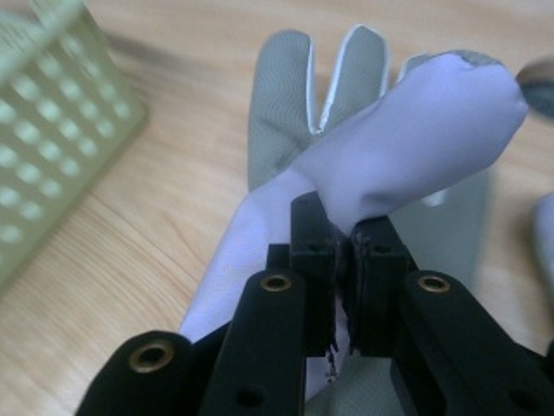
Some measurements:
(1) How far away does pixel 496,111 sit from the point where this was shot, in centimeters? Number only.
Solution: 7.8
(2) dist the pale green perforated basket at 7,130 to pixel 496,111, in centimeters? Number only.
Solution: 19.7
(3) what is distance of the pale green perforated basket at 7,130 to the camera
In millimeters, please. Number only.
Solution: 177
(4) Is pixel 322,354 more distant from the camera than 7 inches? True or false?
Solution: false
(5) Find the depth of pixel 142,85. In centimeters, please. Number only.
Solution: 26.7
